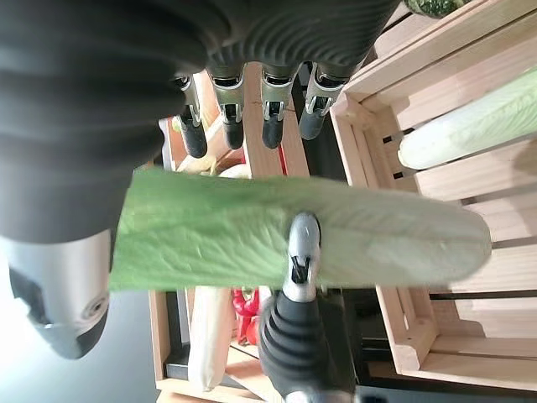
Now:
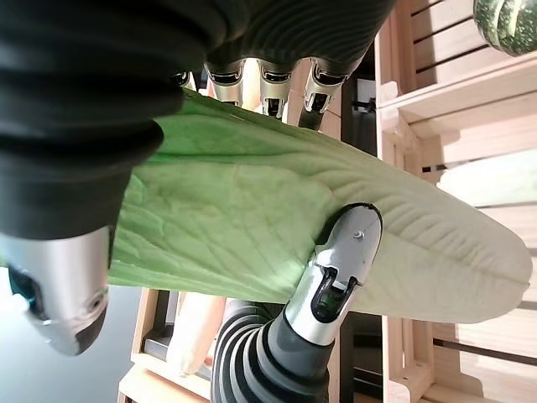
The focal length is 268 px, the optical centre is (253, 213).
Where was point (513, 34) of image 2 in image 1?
[430, 0]
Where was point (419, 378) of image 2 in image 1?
[423, 334]
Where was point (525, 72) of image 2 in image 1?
[450, 32]
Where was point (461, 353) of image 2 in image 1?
[455, 302]
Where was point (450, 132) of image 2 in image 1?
[400, 100]
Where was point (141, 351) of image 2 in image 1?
[164, 377]
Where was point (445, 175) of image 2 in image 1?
[405, 141]
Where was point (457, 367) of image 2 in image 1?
[456, 315]
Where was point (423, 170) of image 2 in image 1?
[384, 140]
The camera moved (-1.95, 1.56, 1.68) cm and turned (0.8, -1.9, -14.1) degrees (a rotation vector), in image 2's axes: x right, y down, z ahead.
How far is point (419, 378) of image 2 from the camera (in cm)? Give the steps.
In image 1: (423, 334)
Lens distortion: small
Corrected for the turn = (423, 334) rotated by (-0.8, 1.9, 14.1) degrees = (401, 381)
Shift in x = 401 - 419 = -18 px
Pixels from centre = 401 - 253 = 148 px
Depth = (focal length * move right - pixels from centre * move ahead) / shift = (268 * (-1.95) - 148 * 1.68) / (-18) = (-522.6 - 248.64) / (-18) = -771.24 / (-18) = 42.8 cm
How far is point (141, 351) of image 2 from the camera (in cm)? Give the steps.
In image 1: (164, 377)
Lens distortion: small
Corrected for the turn = (164, 377) rotated by (-0.8, 1.9, 14.1) degrees = (136, 354)
Shift in x = 136 - 141 = -5 px, too small to triangulate
Estimated depth ≈ 68.2 cm
